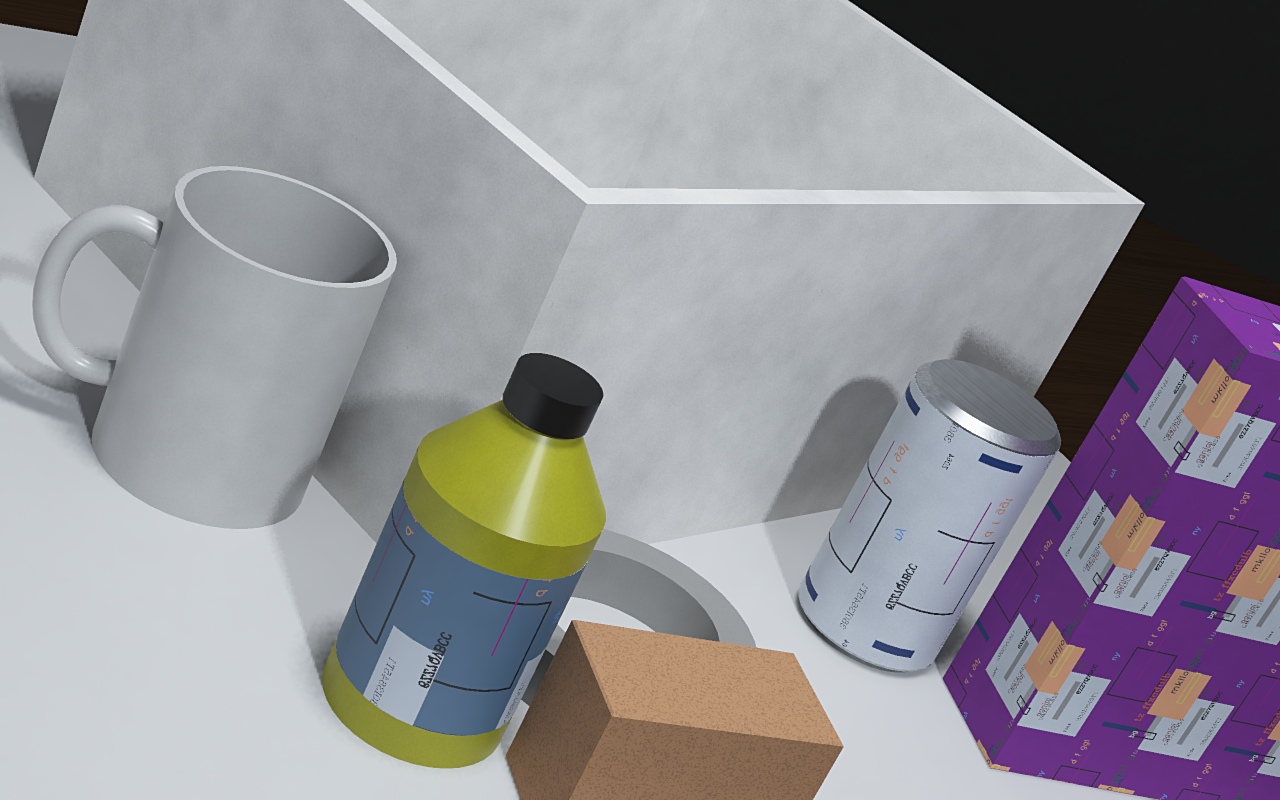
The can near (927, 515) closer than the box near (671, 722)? no
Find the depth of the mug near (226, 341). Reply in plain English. I'd estimate 724 millimetres.
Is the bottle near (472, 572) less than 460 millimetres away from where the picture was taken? no
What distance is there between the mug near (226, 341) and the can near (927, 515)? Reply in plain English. Roughly 291 millimetres.
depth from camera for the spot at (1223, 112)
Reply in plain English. The depth is 4114 millimetres.
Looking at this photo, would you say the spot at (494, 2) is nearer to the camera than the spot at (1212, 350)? no
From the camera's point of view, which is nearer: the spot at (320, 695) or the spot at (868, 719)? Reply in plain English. The spot at (320, 695) sits closer.
